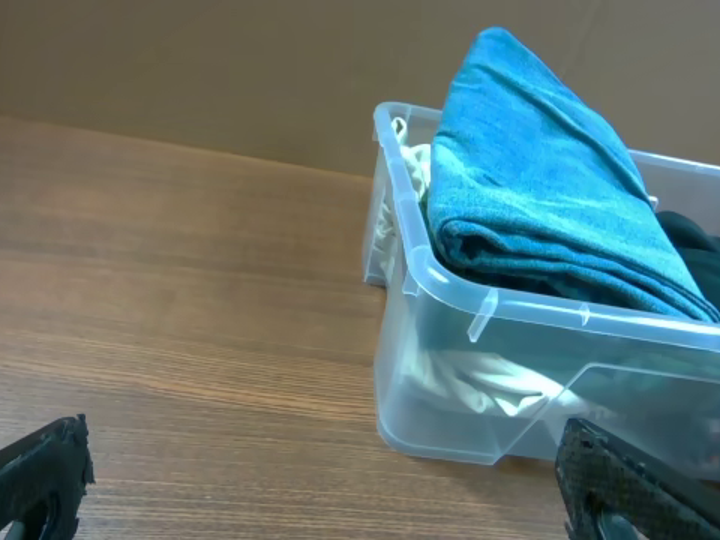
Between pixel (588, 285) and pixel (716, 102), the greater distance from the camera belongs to pixel (716, 102).
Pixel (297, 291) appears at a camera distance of 15.8 inches.
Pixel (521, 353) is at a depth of 9.1 inches.
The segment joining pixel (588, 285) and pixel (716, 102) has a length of 20.0 inches.
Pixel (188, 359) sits 12.4 inches from the camera.
